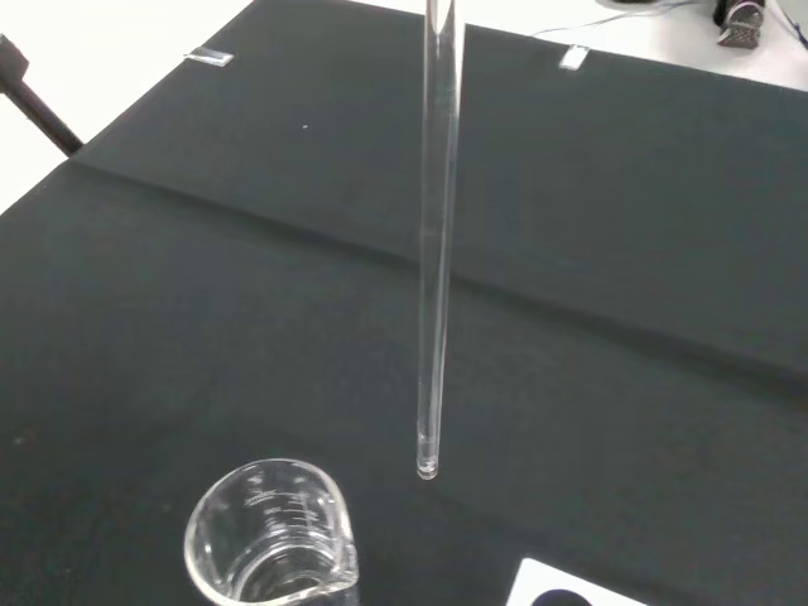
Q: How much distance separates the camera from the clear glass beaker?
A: 15.5 in
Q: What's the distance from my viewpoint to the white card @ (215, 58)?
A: 29.9 in
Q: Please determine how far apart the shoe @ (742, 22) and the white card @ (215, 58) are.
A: 68.7 in
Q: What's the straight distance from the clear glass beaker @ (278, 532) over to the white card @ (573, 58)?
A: 21.7 in
